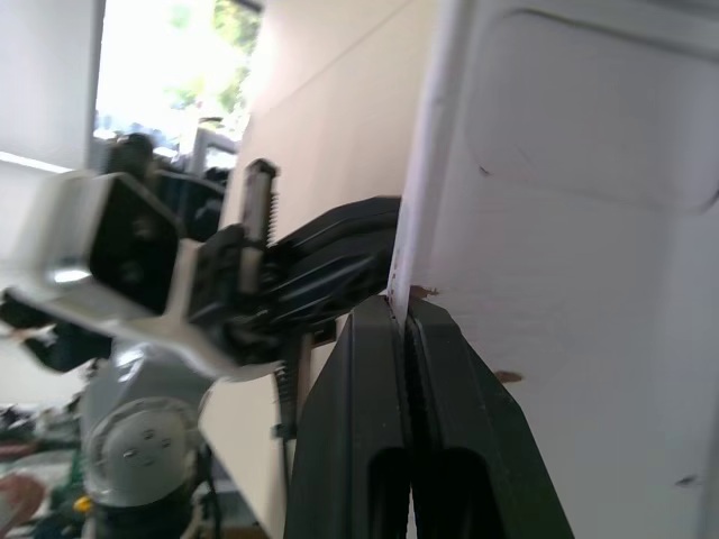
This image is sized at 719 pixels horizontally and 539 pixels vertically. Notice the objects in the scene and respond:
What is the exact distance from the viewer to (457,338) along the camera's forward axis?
0.074 meters

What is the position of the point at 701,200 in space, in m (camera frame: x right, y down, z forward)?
(0.087, -0.017, 0.109)

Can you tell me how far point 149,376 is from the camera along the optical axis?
224 millimetres

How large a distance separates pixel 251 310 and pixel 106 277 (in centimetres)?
4.5

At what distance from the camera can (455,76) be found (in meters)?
0.097

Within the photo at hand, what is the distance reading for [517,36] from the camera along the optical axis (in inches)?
4.01

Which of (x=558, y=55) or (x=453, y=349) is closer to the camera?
(x=453, y=349)

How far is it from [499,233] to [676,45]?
6.7 cm

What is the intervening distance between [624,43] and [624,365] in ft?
0.264

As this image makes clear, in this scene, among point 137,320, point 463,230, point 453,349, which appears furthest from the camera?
point 137,320

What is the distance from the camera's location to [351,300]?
0.455 ft

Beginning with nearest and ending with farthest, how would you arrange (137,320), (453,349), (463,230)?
(453,349) → (463,230) → (137,320)

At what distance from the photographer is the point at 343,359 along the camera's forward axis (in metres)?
0.070

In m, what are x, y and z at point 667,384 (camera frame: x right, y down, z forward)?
(0.081, 0.030, 0.113)

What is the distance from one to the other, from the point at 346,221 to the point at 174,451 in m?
0.179

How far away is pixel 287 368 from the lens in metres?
0.166

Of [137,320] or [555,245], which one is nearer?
[555,245]

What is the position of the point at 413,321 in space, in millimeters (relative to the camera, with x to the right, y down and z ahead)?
(11, 9, 79)

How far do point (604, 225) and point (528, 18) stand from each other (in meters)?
0.052

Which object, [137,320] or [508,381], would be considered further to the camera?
[137,320]

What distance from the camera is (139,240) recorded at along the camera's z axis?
0.144m

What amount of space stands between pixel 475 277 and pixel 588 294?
0.031 metres

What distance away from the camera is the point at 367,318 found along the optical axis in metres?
0.078
